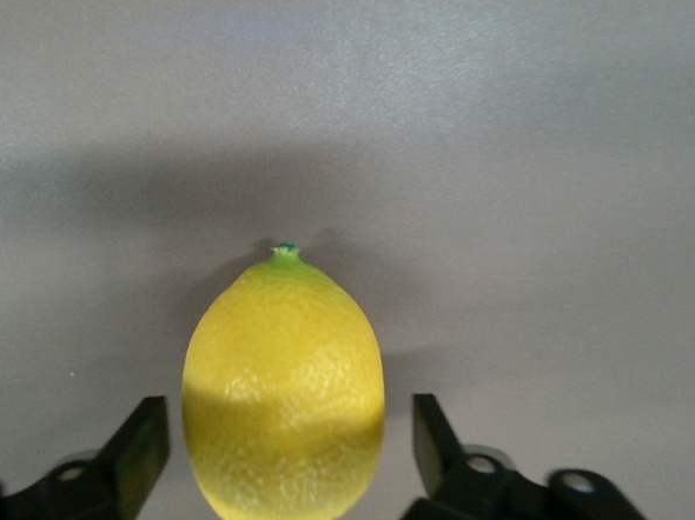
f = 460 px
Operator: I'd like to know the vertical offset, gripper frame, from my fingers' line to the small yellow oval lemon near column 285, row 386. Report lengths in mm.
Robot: Up: 24mm
